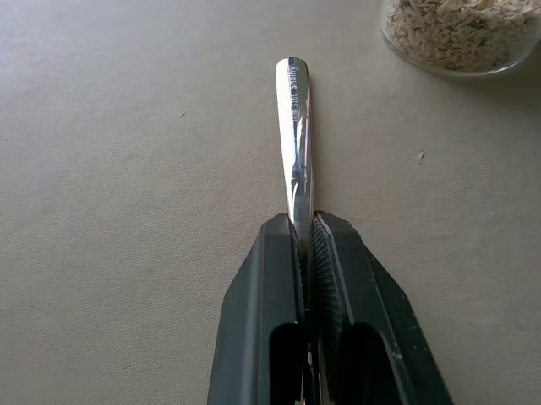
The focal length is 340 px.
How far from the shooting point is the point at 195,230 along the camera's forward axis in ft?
0.358

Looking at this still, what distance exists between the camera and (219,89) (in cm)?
14.0

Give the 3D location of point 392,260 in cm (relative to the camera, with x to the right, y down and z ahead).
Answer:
(3.8, 1.7, 10.3)

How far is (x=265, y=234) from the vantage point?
0.079 metres

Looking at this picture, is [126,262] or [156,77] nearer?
[126,262]

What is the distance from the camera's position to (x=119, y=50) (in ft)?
0.518

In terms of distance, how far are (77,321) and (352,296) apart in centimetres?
8.2

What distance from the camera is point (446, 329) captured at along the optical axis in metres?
0.093

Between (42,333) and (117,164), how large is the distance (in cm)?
6.0

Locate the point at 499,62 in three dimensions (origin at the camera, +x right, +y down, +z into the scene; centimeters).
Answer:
(9.5, -5.9, 13.6)

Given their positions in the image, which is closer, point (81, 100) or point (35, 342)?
point (35, 342)

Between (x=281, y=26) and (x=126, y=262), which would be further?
(x=281, y=26)

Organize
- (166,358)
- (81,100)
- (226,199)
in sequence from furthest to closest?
(81,100), (226,199), (166,358)

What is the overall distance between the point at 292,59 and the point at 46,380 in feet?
0.463

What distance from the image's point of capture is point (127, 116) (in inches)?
5.35

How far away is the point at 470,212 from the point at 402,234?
0.082 feet

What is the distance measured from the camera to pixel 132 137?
0.427 feet

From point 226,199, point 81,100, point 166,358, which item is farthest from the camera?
point 81,100

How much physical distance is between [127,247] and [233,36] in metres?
0.111

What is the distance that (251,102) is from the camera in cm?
13.5

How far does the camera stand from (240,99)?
13.7 centimetres

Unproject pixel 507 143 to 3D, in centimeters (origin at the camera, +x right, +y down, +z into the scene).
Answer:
(8.8, -2.3, 12.2)

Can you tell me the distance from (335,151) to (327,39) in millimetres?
66
